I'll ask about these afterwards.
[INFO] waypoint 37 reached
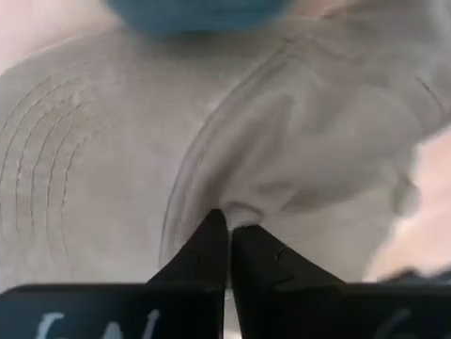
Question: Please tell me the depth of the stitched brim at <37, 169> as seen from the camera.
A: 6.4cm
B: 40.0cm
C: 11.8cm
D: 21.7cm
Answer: C

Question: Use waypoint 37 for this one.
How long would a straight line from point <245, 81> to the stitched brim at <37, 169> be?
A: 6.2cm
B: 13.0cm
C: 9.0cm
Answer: C

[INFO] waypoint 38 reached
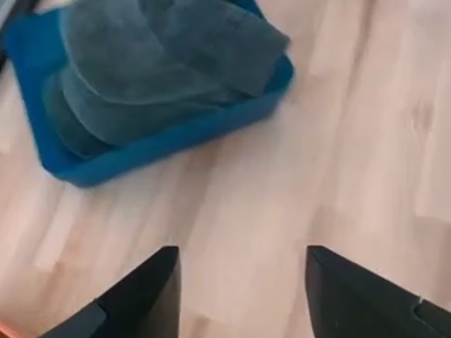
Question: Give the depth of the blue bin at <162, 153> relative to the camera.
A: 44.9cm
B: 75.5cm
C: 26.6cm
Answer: A

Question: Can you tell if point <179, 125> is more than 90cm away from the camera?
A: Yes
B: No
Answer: B

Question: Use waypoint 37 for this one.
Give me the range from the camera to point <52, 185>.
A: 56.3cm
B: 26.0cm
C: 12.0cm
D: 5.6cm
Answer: C

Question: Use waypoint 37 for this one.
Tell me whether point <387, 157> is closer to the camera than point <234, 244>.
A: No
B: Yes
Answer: A

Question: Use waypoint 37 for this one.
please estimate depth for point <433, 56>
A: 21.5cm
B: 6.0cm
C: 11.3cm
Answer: C

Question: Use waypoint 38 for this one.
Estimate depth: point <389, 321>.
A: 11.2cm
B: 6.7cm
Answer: B

